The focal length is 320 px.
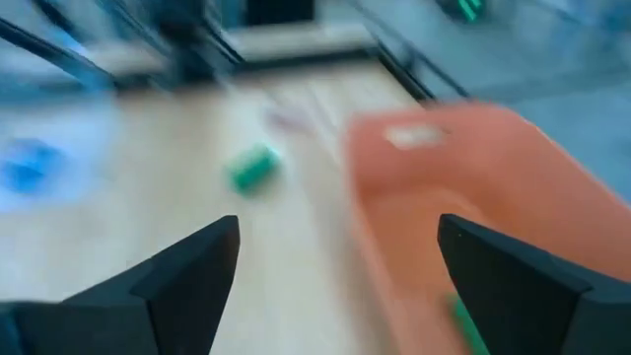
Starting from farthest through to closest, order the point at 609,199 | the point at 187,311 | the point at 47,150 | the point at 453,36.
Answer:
the point at 453,36, the point at 47,150, the point at 609,199, the point at 187,311

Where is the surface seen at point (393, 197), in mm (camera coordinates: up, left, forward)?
(-25, -90, 363)

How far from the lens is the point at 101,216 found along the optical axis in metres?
0.363

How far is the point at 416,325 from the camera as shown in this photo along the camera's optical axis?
282 millimetres

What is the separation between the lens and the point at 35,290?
0.980 ft

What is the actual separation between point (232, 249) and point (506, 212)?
1.033 ft

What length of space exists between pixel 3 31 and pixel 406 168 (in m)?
0.575

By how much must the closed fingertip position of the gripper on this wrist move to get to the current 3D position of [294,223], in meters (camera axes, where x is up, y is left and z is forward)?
(-0.036, 0.034, 0.251)

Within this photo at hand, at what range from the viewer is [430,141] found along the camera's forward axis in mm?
332

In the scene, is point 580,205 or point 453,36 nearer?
point 580,205

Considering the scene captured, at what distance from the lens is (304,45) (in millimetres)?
673

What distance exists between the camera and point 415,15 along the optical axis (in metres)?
3.319

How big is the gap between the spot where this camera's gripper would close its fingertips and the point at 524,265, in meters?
0.053

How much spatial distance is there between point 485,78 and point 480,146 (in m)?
2.418

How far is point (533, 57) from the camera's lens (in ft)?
8.626

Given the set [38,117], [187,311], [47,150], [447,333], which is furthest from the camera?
[38,117]

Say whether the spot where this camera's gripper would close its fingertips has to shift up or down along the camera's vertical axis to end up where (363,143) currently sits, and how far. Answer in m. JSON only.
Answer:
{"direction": "up", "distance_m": 0.049}

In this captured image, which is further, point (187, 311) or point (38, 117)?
point (38, 117)

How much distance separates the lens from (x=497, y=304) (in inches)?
3.08

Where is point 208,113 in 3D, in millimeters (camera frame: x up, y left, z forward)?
(100, 174, 514)

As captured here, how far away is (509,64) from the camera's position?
254.0 cm

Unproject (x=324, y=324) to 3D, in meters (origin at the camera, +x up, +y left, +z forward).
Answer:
(-0.133, -0.008, 0.281)

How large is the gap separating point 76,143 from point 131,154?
9.3cm

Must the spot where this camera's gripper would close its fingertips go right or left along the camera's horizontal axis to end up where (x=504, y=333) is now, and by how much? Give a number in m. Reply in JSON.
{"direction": "right", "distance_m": 0.036}

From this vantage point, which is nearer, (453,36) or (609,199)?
(609,199)

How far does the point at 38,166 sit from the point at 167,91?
248mm

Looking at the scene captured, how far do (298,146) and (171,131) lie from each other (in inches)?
7.80
